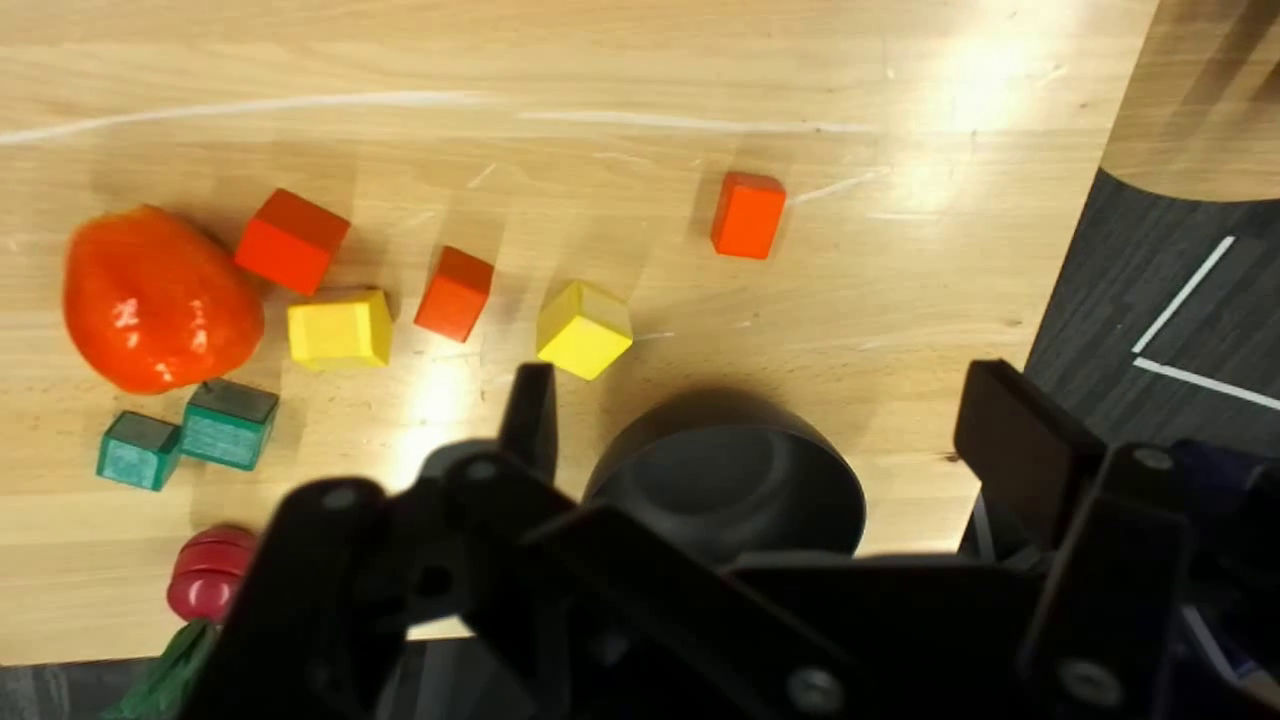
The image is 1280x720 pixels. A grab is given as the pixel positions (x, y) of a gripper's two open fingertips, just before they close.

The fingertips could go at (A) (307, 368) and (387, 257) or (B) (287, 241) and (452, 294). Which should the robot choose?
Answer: A

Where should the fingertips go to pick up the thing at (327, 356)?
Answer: [[268, 284], [422, 351]]

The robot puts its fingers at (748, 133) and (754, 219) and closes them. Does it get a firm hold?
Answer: No

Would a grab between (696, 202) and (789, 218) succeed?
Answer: Yes

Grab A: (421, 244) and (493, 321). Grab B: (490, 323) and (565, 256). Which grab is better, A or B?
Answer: A

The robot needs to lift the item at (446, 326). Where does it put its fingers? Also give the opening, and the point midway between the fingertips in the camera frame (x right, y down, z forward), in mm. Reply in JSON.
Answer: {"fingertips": [[411, 265], [501, 304]], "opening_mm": 50, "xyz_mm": [-98, -42, 385]}

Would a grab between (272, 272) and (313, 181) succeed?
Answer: Yes

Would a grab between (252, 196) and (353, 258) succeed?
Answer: Yes

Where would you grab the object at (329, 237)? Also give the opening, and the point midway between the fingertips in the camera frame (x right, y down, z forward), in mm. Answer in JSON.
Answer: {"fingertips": [[238, 217], [362, 255]], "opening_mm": 58, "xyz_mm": [-168, -63, 362]}

